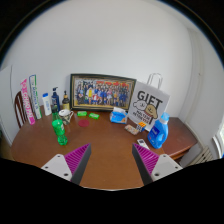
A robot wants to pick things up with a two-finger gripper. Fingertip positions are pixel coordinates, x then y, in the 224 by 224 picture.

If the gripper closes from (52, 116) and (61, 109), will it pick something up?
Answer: Yes

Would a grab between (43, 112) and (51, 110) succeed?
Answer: No

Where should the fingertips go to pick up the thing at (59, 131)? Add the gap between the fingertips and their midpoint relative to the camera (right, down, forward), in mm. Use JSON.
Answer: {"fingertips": [[50, 113], [59, 111]], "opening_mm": 45, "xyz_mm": [-279, 4, 361]}

